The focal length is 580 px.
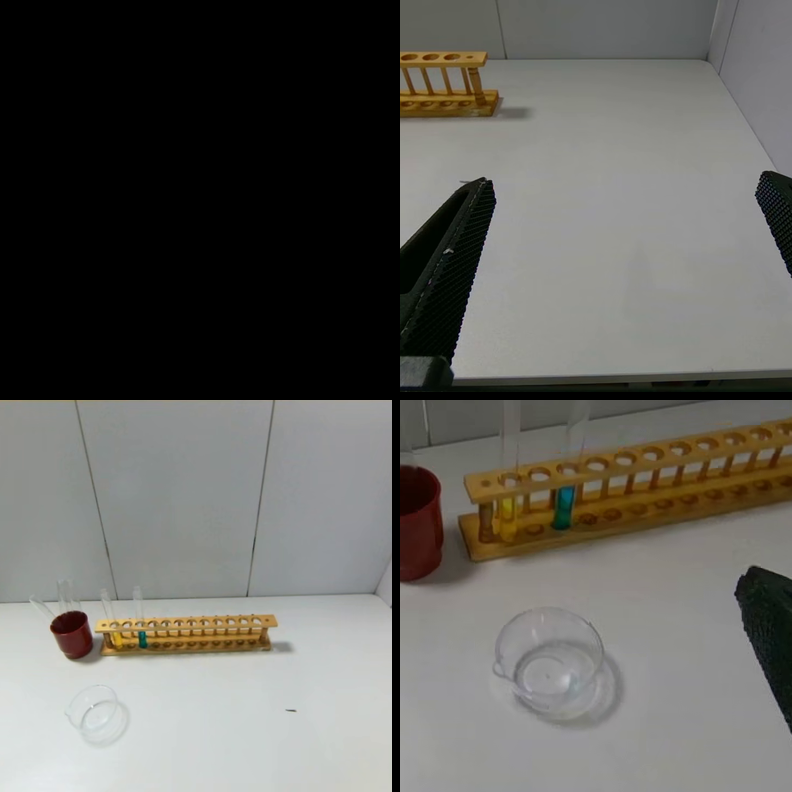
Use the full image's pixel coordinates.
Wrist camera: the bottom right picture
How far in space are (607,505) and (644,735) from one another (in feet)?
0.838

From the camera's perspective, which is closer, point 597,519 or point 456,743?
point 456,743

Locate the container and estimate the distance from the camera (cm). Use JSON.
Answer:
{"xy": [551, 661], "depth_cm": 50.6}

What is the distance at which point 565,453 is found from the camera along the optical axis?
0.691 meters

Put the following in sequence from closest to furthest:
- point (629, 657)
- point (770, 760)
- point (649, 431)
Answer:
point (770, 760), point (629, 657), point (649, 431)

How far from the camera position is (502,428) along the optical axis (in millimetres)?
705

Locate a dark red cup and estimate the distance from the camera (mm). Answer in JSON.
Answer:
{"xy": [400, 519], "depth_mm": 483}

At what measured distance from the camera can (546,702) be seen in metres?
0.477

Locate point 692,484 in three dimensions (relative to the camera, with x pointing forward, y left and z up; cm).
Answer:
(65.5, -9.8, 12.0)

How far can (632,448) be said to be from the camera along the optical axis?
1.883 feet

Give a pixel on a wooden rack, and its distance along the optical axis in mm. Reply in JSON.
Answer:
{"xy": [680, 473], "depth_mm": 638}

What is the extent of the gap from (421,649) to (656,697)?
0.676ft

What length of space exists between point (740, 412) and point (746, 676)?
1.333 feet

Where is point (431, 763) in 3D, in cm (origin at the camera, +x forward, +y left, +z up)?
(43.3, 12.8, -13.1)

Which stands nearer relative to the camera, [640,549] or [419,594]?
[419,594]

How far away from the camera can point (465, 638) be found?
51.2 centimetres

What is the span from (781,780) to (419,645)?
309 mm

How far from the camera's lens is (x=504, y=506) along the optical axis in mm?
567

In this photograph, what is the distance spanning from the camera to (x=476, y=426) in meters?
0.716

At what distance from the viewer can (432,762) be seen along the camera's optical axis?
434 mm
